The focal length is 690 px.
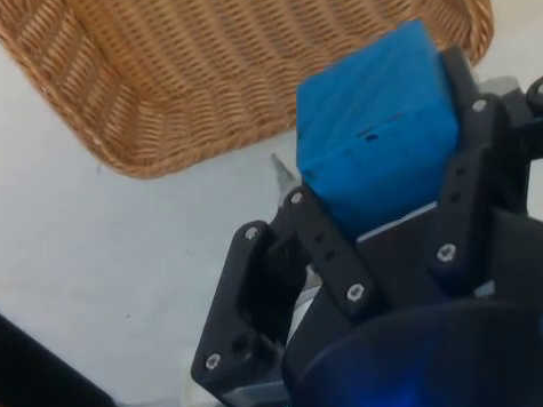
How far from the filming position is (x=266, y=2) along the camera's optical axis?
0.489 m

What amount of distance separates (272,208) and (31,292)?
0.944ft

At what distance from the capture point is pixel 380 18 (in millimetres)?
492

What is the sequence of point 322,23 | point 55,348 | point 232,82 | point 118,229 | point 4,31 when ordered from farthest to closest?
point 55,348, point 118,229, point 232,82, point 322,23, point 4,31

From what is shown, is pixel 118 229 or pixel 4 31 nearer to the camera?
pixel 4 31

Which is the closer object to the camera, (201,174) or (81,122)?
(81,122)

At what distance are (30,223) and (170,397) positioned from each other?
1.054 ft

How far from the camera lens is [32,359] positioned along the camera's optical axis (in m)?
1.062

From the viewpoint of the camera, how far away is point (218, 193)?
2.087ft

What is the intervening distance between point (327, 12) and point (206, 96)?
114 mm

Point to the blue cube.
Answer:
[380, 140]

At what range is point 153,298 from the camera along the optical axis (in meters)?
0.746

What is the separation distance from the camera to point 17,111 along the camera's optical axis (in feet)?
1.922

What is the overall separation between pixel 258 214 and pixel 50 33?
0.246 m

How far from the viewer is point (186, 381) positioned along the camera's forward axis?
838 mm

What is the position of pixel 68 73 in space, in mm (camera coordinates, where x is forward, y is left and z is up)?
(501, 142, 91)

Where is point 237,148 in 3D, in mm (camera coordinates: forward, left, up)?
(517, 25, 41)

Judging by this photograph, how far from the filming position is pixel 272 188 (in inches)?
24.64
